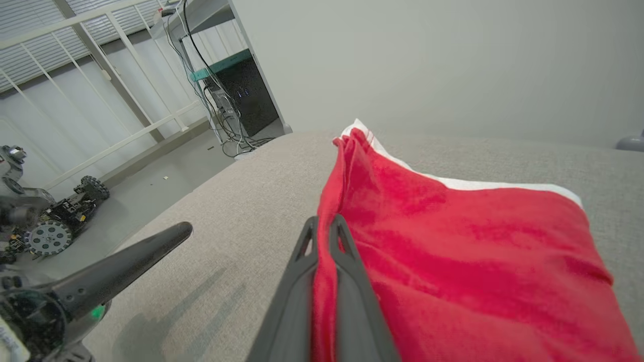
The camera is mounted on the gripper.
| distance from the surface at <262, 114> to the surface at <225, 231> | 149.3 centimeters |
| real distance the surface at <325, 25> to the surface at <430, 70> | 29.4 centimeters |
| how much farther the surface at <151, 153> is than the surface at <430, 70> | 151.4 centimeters |
